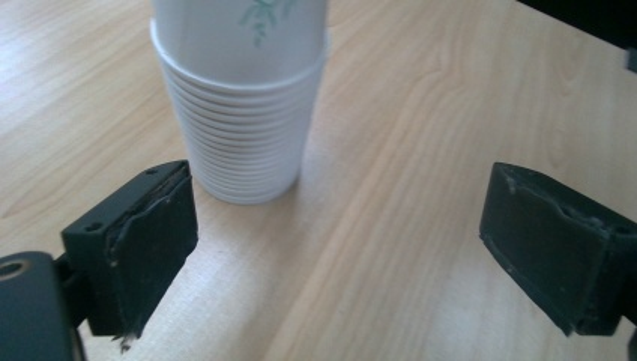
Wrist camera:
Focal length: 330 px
At what distance from the camera does point (598,291) appear? Answer: Approximately 6.2 cm
Is point (481,35) in front of point (178,136), as seen from the camera? Write 1 for yes and 0 for no. Answer: 0
How far is point (202,333) from where the picture was taken? Answer: Approximately 16.5 cm
Quick one: how much further out is point (248,253) than point (226,66)? Answer: Approximately 7.3 cm
